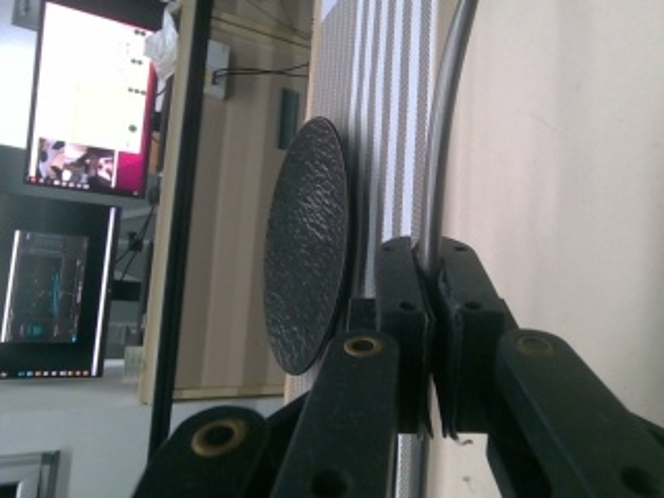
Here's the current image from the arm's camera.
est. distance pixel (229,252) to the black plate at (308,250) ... 109 cm
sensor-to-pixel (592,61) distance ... 15 cm
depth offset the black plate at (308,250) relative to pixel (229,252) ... -105 cm
